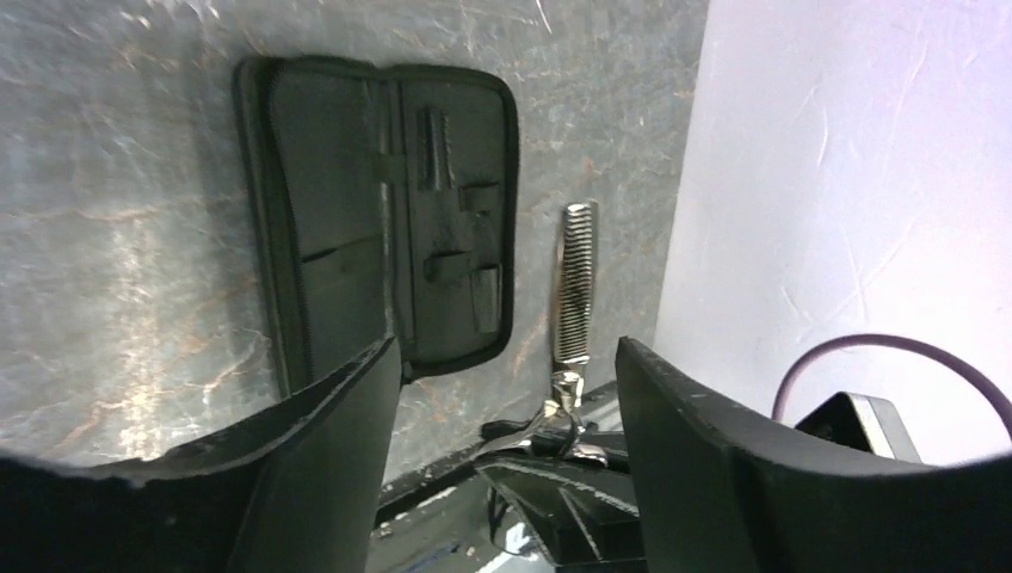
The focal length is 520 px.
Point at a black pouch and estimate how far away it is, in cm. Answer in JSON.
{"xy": [381, 148], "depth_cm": 31.8}
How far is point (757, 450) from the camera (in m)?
0.073
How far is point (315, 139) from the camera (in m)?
0.283
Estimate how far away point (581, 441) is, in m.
0.222
